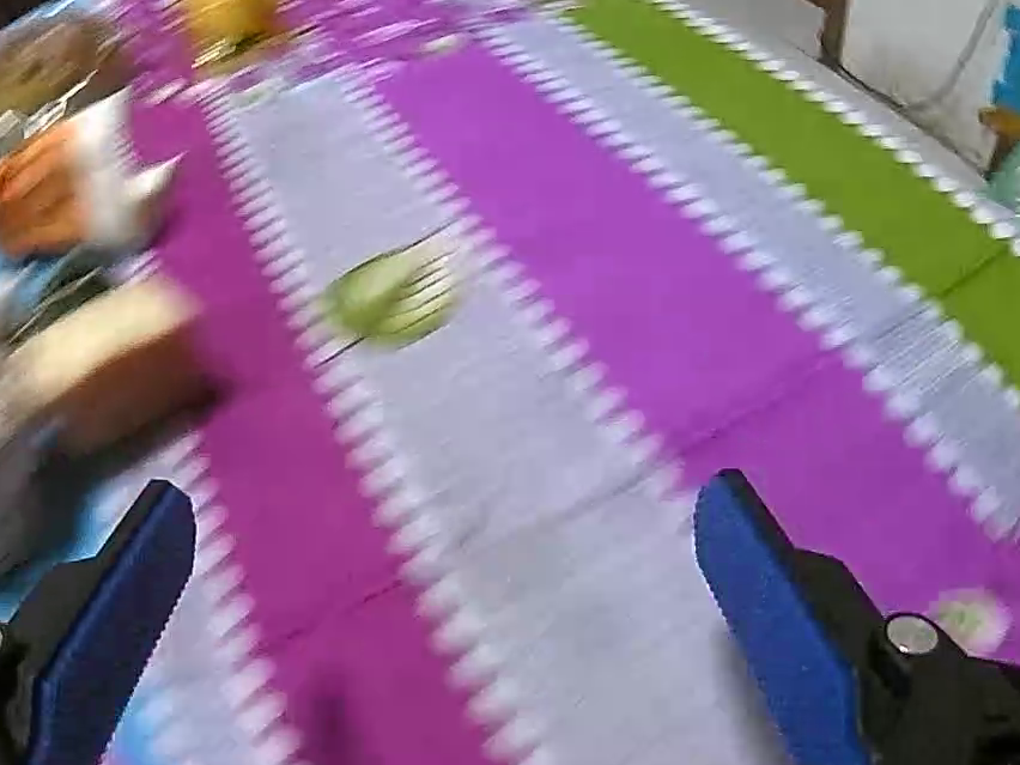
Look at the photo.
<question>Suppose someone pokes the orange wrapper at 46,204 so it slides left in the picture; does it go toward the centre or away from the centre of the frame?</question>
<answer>away from the centre</answer>
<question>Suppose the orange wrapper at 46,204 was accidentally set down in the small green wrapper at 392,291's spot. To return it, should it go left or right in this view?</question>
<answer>left</answer>
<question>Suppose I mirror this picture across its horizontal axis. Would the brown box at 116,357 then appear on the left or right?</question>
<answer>left</answer>
